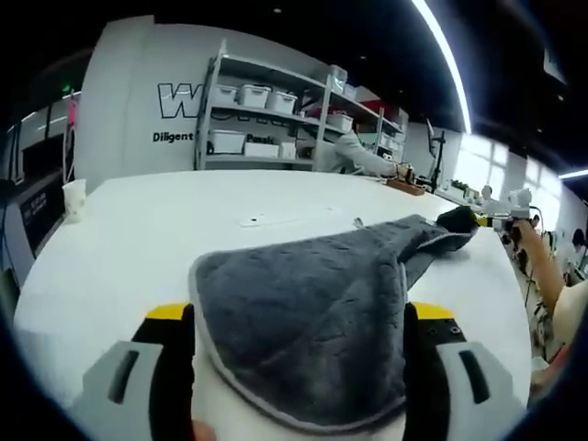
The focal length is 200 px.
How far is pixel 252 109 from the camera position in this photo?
176.9 centimetres

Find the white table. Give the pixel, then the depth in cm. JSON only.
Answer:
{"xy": [138, 239], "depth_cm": 23.8}

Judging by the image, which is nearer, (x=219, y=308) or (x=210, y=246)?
(x=219, y=308)

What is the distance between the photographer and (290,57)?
228.5cm

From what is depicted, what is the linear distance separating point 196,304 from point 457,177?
20.731 feet

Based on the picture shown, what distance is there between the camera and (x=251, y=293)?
186mm

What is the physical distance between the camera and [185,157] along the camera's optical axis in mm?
2056

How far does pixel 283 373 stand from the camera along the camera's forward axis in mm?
109

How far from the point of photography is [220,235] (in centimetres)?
30.5

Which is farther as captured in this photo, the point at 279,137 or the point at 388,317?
the point at 279,137

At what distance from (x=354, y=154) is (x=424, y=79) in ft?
10.114

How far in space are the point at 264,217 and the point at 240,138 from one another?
6.634 ft

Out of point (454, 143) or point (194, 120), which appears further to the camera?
point (454, 143)

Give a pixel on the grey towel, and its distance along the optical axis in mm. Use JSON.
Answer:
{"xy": [313, 312], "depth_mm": 173}

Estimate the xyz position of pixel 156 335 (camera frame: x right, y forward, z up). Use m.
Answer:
(-0.069, 0.063, -0.056)

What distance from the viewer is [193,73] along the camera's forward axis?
5.330ft

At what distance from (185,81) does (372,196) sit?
2482 millimetres

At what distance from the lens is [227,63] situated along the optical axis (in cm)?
150.4

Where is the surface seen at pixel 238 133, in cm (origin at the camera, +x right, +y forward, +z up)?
(-69.7, 202.8, 101.6)
